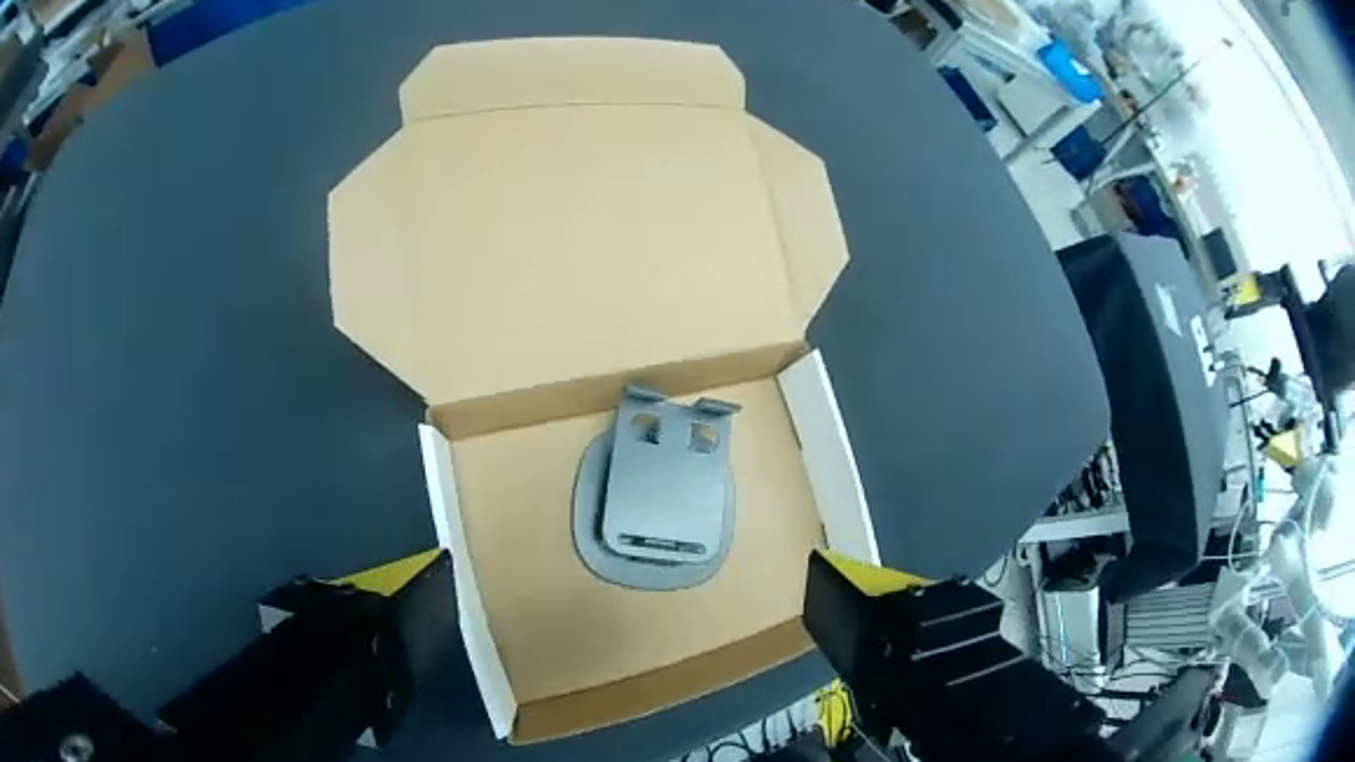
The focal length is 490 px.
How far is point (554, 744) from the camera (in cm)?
20.0
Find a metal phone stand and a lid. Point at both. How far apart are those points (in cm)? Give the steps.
Metal phone stand: pixel (655, 492), depth ≈ 23.7 cm
Lid: pixel (573, 227), depth ≈ 22.5 cm
Gap in the image plane ≈ 13.3 cm
Depth gap = 23.7 − 22.5 = 1.2 cm
Total distance = √(gap in the image plane² + depth gap²) = √(13.3² + 1.2²) = 13.4 cm
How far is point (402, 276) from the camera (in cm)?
19.8
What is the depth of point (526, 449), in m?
0.245
